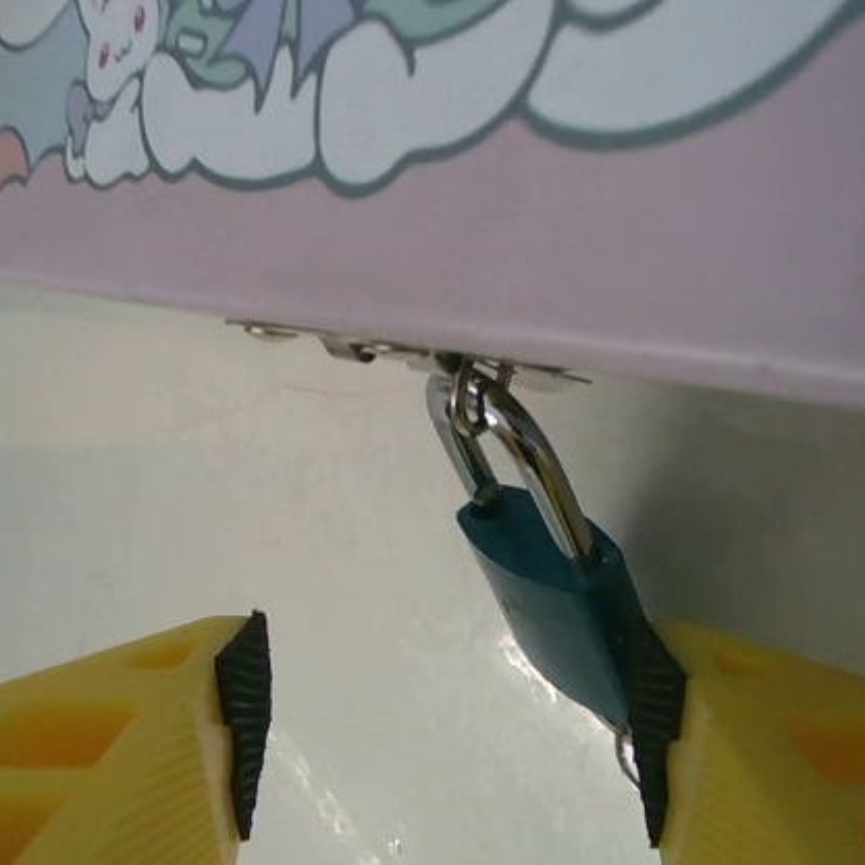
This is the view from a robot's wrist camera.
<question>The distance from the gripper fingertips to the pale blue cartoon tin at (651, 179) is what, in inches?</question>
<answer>2.7in</answer>
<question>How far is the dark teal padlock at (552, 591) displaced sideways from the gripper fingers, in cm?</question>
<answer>right: 1.1cm</answer>
